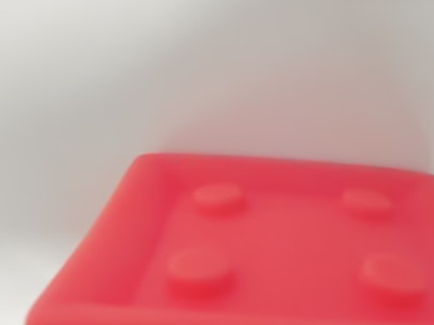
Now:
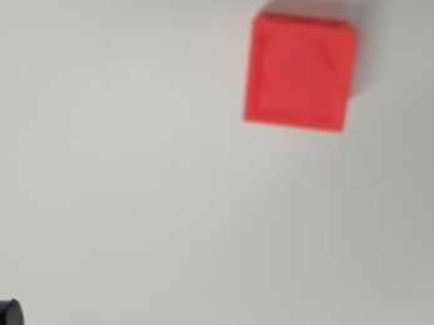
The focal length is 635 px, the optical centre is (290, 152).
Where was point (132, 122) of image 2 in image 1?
out of view
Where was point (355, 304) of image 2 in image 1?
out of view
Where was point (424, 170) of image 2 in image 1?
out of view
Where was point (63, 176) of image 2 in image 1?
out of view
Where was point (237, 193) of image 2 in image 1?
out of view
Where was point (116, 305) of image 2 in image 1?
out of view
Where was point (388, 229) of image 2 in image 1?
out of view
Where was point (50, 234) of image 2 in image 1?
out of view
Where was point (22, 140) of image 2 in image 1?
out of view
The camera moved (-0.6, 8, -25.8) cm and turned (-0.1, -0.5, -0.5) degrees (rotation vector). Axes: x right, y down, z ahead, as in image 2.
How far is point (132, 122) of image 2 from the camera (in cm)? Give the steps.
Match in image 1: out of view, so can't triangulate
Depth by eye ≈ 39.2 cm
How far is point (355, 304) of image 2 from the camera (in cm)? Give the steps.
Match in image 1: out of view, so can't triangulate
Depth by eye ≈ 42.9 cm
